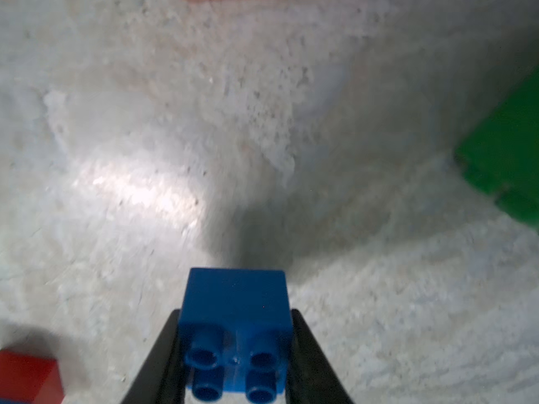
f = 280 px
To grasp the small blue studded plastic brick at column 234, row 325, the gripper must open about 1.3 inches.
The camera's distance to the small blue studded plastic brick at column 234, row 325 comes out to 3.1 inches.
